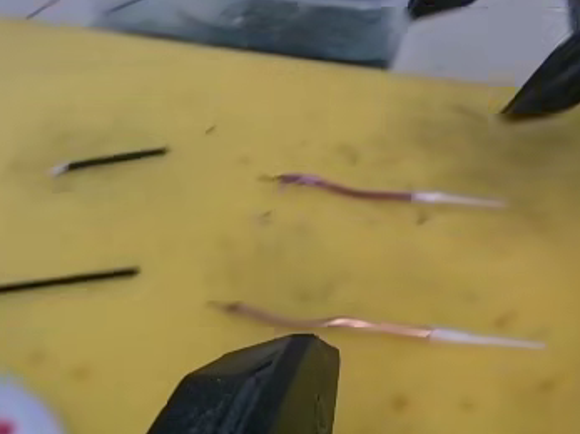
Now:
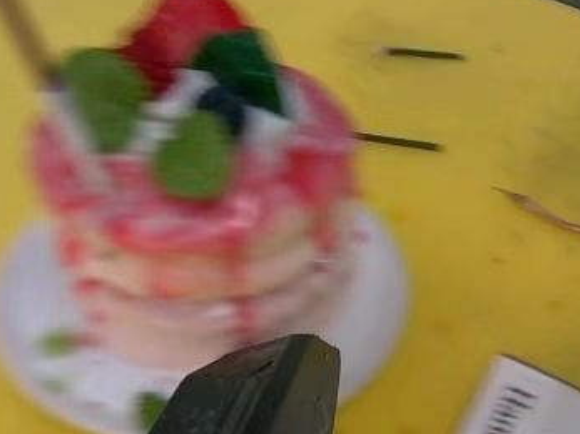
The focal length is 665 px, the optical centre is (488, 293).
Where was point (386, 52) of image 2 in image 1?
[70, 168]
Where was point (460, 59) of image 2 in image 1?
[163, 153]
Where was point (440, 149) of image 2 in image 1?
[139, 273]
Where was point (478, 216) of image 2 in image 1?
[188, 345]
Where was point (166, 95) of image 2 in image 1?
out of view
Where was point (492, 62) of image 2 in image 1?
[204, 147]
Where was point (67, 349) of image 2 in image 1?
out of view
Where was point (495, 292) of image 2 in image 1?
out of view
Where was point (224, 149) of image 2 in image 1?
out of view
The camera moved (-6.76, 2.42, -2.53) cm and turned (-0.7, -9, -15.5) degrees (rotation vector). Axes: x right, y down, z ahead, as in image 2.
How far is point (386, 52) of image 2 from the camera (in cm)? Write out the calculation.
In image 1: (70, 168)
Lens distortion: small
Corrected for the turn = (70, 168) rotated by (0.7, 9, 15.5) degrees = (246, 83)
Parallax in x = 246 - 386 = -140 px
Pixels from centre = 246 - 488 = -242 px
Depth = (focal length * move right - pixels from centre * move ahead) / parallax = (665 * (-6.76) - (-242) * (-2.53)) / (-140) = (-4495.4 - 612.26) / (-140) = -5107.66 / (-140) = 36.5 cm
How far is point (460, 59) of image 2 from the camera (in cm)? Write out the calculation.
In image 1: (163, 153)
Lens distortion: small
Corrected for the turn = (163, 153) rotated by (0.7, 9, 15.5) degrees = (329, 89)
Parallax in x = 329 - 460 = -131 px
Pixels from centre = 329 - 488 = -159 px
Depth = (focal length * move right - pixels from centre * move ahead) / parallax = (665 * (-6.76) - (-159) * (-2.53)) / (-131) = (-4495.4 - 402.27) / (-131) = -4897.67 / (-131) = 37.4 cm
